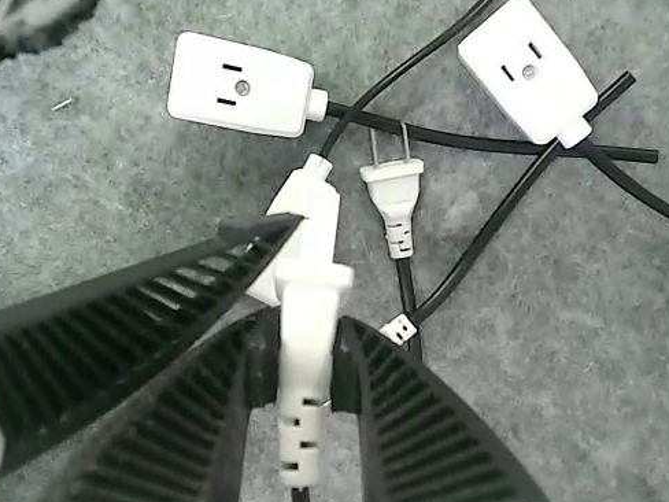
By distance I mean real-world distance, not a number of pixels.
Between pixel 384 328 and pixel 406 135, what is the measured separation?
0.078 meters

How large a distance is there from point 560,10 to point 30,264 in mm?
231

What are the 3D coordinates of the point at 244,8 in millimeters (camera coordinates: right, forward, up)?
(-34, 235, 93)

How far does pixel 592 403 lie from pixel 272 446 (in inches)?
5.41

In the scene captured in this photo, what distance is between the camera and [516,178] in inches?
9.80

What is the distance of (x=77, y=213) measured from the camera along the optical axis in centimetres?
24.4

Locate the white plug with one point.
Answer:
[310, 209]

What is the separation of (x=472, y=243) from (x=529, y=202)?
0.095ft

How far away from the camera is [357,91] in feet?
0.792

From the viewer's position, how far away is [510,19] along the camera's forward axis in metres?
0.219

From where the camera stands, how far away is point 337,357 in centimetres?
11.3

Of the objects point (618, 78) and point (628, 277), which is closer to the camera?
point (618, 78)

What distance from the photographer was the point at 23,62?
0.771 feet

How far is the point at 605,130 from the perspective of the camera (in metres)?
0.248

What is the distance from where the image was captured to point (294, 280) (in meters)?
0.115

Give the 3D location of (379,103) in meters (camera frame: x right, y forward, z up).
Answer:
(0.018, 0.242, 0.058)

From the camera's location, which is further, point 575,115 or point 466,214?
point 466,214

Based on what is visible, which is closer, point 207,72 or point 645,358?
point 207,72
